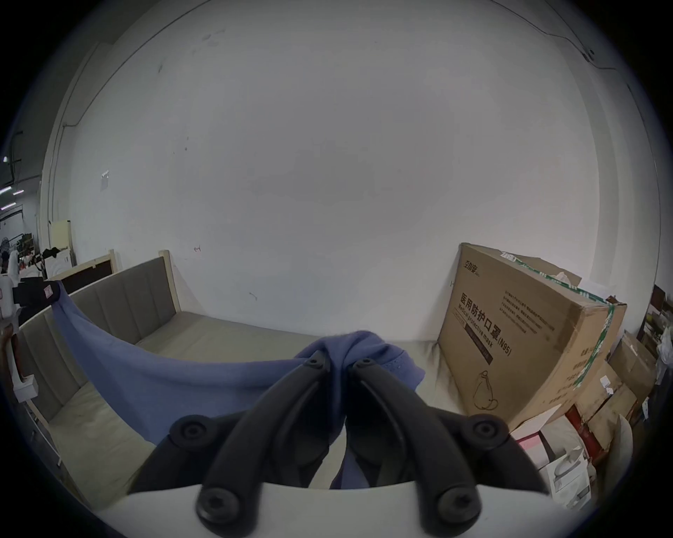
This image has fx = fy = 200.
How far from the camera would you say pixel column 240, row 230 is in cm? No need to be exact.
82
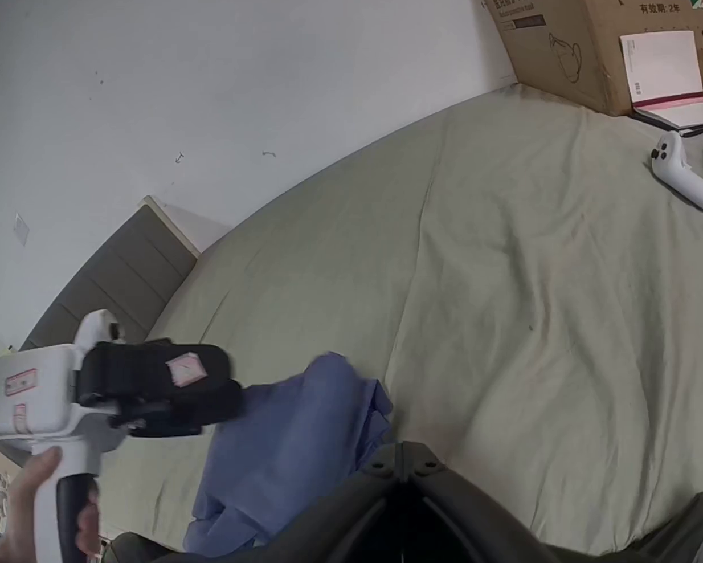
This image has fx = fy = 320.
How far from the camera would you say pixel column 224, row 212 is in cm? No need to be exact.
134
